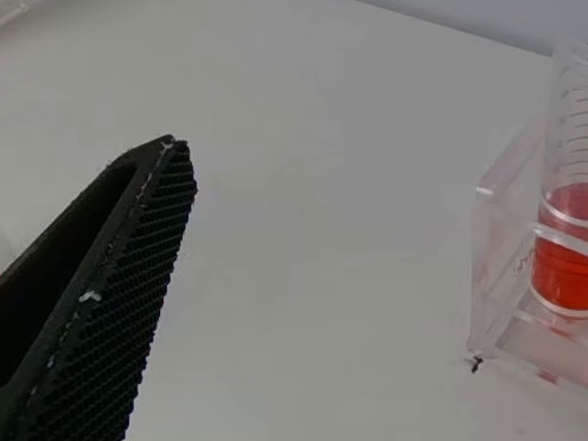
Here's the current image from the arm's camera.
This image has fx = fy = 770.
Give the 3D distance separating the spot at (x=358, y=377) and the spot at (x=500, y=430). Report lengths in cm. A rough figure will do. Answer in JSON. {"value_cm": 5}
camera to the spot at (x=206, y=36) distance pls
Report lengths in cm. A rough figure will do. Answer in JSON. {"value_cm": 42}
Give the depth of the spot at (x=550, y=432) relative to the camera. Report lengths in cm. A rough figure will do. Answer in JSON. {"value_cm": 23}
